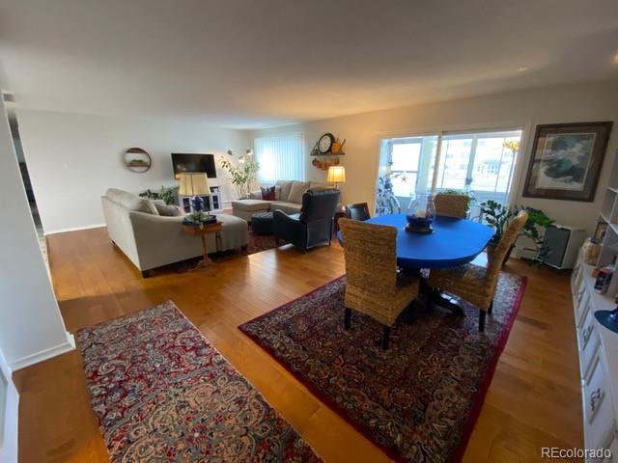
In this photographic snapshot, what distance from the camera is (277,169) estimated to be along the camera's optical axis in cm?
736

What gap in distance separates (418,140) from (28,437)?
6084mm

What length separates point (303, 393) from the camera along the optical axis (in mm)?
1586

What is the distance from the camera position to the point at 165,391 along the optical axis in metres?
1.60

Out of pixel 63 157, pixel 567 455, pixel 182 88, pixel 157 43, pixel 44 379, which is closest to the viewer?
pixel 567 455

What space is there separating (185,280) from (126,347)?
1.19m

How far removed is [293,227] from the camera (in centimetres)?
405

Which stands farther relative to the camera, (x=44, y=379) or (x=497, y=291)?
(x=497, y=291)

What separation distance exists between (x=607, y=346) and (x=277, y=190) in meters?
5.76

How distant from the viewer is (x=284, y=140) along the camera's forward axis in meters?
6.88

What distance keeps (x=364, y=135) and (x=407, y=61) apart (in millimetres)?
2732

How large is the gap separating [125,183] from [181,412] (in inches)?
239

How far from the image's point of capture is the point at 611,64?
238 centimetres

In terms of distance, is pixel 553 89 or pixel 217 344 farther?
pixel 553 89

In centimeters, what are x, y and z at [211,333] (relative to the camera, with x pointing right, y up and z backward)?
(-82, -87, -213)

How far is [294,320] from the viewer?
2.28 m

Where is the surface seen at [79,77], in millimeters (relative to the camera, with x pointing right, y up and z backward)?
(-2641, 1774, -2889)

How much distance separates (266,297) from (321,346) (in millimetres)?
949

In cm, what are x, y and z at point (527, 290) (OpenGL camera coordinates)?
(247, -67, -283)

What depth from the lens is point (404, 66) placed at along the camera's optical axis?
2.50 m

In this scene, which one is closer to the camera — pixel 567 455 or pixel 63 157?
pixel 567 455

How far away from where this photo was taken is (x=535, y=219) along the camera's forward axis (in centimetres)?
332

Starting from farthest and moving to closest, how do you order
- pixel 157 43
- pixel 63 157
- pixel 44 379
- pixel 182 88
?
pixel 63 157 → pixel 182 88 → pixel 157 43 → pixel 44 379
